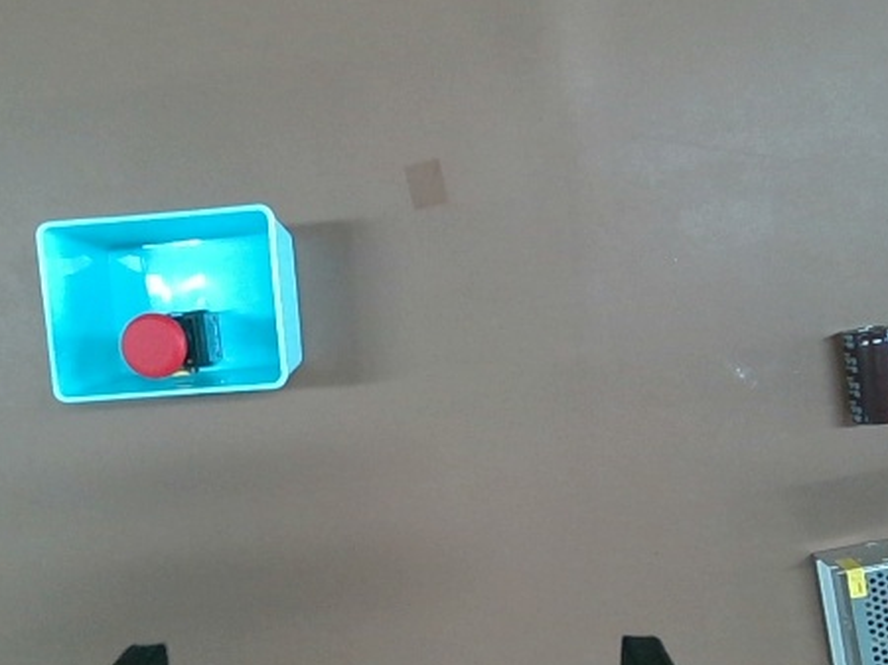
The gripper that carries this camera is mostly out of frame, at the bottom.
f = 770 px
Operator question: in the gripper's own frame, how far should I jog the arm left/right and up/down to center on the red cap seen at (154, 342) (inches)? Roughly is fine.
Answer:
6 to the left, then 2 up
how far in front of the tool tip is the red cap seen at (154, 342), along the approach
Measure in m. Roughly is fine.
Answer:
0.29
